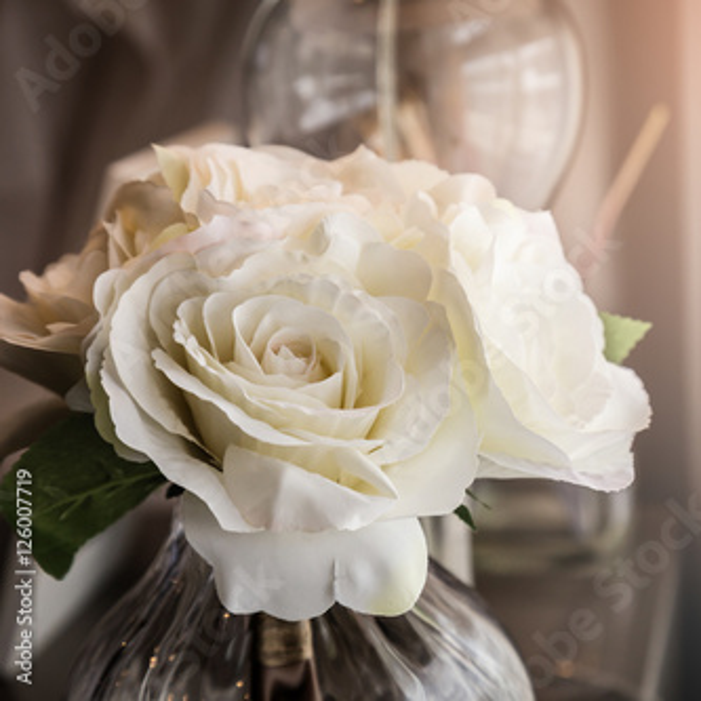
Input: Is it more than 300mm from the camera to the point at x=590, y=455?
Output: yes
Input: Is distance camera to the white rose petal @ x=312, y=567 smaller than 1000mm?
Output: yes
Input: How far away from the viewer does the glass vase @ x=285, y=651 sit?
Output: Close to 436mm.
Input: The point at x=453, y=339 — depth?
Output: 396mm from the camera.
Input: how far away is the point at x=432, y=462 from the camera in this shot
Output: 396mm.
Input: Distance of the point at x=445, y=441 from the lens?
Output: The point at x=445, y=441 sits about 397mm away.
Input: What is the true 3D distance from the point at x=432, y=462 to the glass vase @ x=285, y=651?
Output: Around 78mm, point to point.
